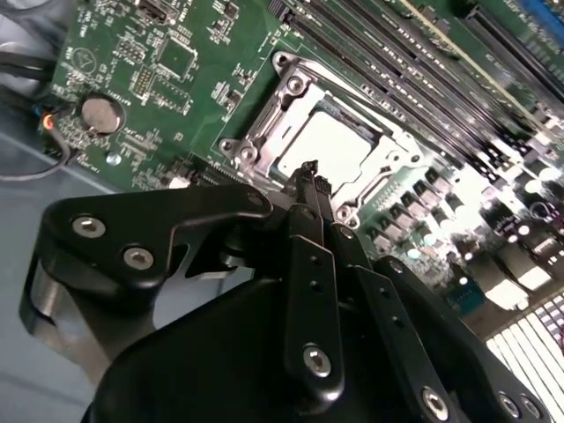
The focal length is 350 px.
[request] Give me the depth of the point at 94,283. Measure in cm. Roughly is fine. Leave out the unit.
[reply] 7
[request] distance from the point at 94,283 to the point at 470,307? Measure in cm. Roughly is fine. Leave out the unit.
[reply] 26
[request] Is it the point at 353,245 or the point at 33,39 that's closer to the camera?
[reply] point at 353,245
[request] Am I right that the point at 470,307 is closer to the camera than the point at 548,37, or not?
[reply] No
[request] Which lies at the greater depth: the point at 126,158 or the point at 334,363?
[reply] point at 126,158
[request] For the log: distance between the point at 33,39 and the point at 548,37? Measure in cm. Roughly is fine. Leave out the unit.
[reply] 27
